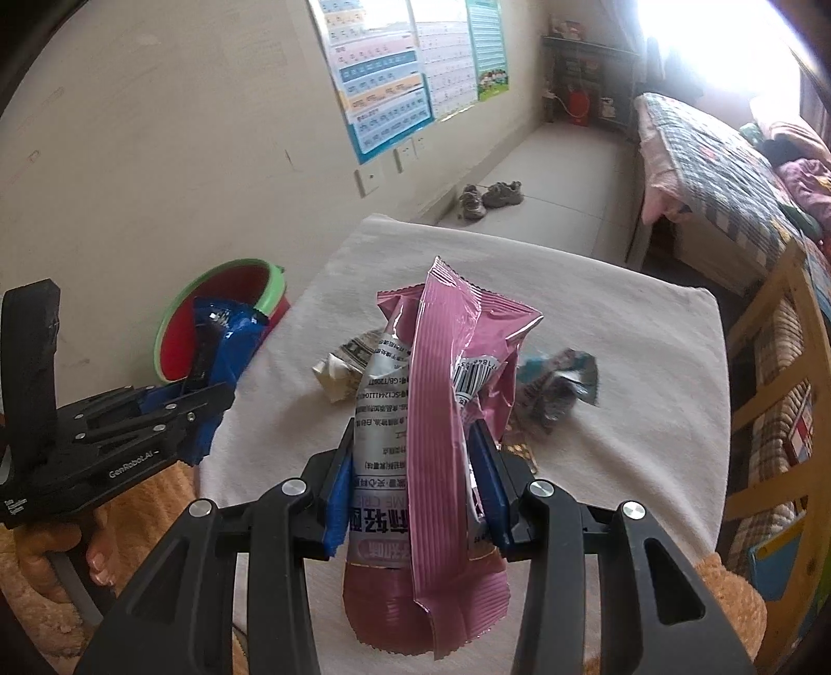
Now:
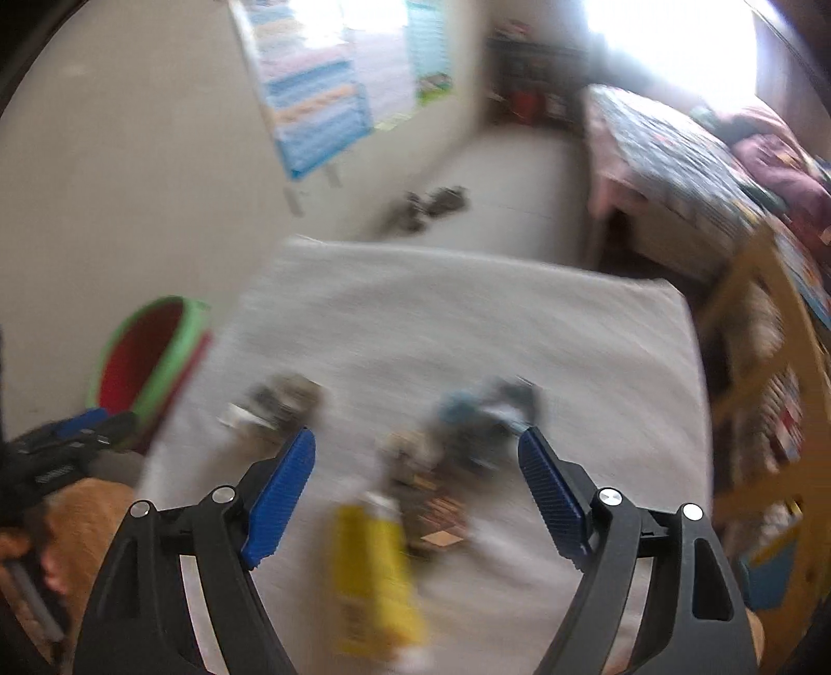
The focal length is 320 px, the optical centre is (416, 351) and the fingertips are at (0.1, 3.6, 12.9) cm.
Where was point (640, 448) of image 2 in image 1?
[673, 424]
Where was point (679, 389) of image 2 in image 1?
[709, 381]
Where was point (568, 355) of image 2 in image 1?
[618, 338]
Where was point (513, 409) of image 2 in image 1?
[575, 372]
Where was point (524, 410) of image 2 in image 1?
[585, 374]
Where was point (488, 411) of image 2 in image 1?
[556, 371]
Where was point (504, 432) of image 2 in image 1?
[566, 391]
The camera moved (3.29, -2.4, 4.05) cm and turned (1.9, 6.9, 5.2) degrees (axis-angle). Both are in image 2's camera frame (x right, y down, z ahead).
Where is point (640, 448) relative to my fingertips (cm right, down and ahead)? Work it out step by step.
Same point in image 1: (673, 424)
Lens distortion: too large to triangulate
Depth by eye ≈ 20.4 cm
Right of the camera ≈ 18.2 cm
Down from the camera ≈ 7.9 cm
From the fingertips = (right, down, depth) - fingertips = (18.2, 7.9, 20.4) - (0.1, 3.6, 12.9) = (18.1, 4.3, 7.5) cm
If I closed now, would that point be between the fingertips? no
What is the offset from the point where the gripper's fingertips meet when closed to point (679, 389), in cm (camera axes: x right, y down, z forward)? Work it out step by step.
Same point in image 1: (709, 381)
Lens distortion: too large to triangulate
Depth by eye ≈ 22.3 cm
Right of the camera ≈ 24.7 cm
Down from the camera ≈ 3.6 cm
From the fingertips = (right, down, depth) - fingertips = (24.7, 3.6, 22.3) - (0.1, 3.6, 12.9) = (24.6, 0.0, 9.4) cm
If I closed now, would that point be between the fingertips? no
